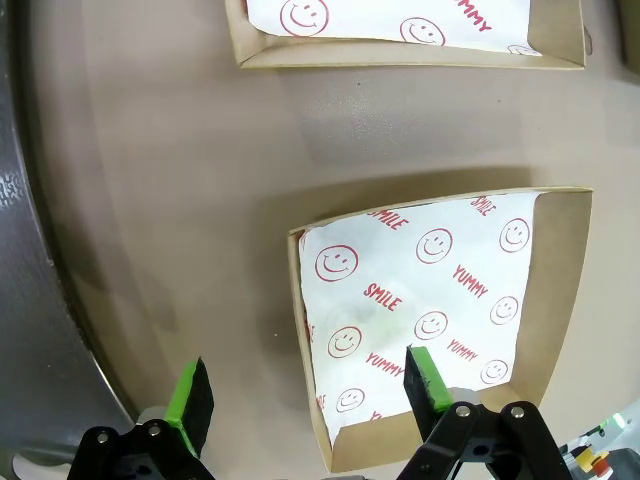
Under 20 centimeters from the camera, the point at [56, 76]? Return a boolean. true
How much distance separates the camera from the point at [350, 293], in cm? about 16.0 centimeters
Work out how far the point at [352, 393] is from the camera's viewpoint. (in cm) about 18.8 centimeters
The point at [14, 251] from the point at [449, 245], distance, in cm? about 20.9 centimeters
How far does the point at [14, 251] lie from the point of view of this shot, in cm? about 13.3 centimeters
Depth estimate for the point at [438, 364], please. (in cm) about 19.0 centimeters
